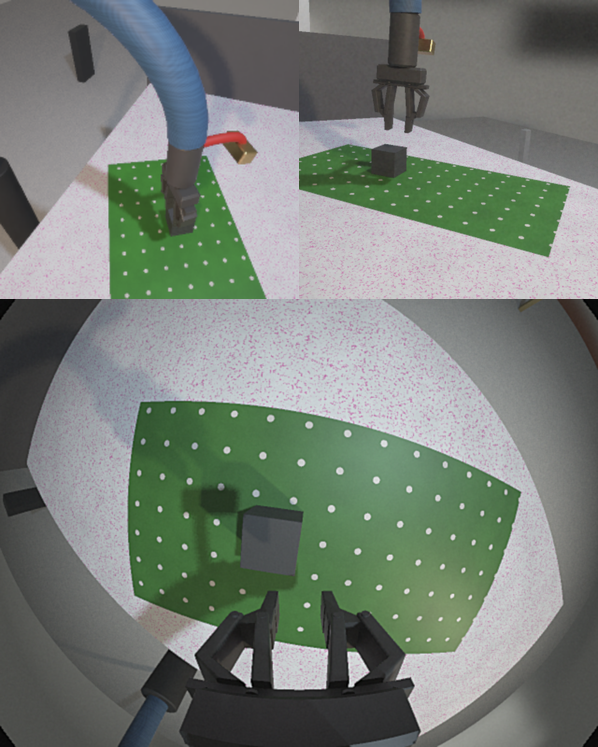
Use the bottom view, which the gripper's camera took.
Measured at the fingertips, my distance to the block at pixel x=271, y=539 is 0.056 m.
